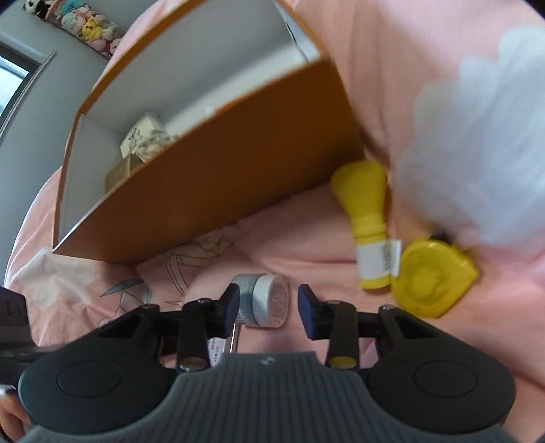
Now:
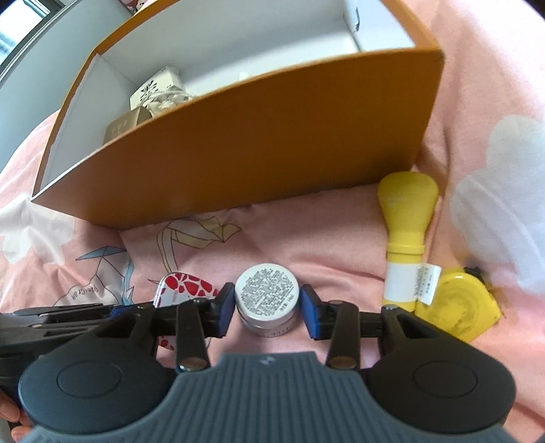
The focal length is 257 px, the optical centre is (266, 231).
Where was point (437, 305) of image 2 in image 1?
[408, 276]
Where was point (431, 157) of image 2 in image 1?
[376, 142]
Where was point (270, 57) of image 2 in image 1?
[231, 85]
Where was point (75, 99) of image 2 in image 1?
[72, 159]
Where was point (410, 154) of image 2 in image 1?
[354, 146]
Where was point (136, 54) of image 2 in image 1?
[115, 107]
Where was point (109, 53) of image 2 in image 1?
[92, 111]
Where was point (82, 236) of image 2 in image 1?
[103, 275]
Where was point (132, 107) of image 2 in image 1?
[123, 156]
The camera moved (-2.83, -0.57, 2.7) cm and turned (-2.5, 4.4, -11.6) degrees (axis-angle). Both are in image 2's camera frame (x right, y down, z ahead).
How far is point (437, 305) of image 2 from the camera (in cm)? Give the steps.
Match in image 1: (408, 276)
Lens distortion: too large to triangulate
Depth ~ 11.8 cm
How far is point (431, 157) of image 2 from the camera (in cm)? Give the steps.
Match in image 1: (376, 142)
Lens distortion: too large to triangulate
Depth ~ 13.7 cm
